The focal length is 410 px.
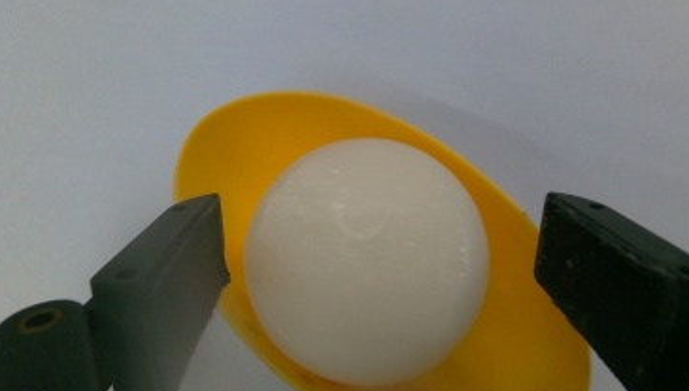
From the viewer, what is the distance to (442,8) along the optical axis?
0.193 meters

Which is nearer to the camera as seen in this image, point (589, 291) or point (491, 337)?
point (589, 291)

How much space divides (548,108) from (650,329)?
12.9cm

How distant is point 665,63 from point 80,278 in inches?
10.60

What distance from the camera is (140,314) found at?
6.3cm

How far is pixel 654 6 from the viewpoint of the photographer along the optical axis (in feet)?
0.586

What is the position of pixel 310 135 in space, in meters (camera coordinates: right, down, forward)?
(-0.011, -0.020, 0.139)

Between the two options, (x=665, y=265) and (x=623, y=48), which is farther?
(x=623, y=48)

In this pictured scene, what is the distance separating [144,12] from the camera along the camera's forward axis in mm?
217

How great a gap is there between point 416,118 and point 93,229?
0.155m

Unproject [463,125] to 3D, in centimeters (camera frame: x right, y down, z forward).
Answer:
(5.1, -3.0, 17.7)

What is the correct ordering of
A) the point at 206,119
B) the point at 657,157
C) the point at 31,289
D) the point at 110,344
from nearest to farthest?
the point at 110,344
the point at 206,119
the point at 657,157
the point at 31,289

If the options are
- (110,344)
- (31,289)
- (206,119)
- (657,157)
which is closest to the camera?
(110,344)

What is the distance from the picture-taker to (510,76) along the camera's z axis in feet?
0.588

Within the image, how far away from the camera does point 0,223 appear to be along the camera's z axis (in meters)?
0.194

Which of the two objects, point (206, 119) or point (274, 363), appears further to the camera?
point (206, 119)

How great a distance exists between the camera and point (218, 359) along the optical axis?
0.164m

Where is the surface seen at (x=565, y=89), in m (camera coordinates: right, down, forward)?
(0.095, -0.045, 0.174)

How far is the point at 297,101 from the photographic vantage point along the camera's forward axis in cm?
13.0

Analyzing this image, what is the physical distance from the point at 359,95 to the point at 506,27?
7.4 centimetres

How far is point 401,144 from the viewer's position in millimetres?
125

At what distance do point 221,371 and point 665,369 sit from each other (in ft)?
0.479

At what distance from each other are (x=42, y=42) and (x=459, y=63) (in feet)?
0.725
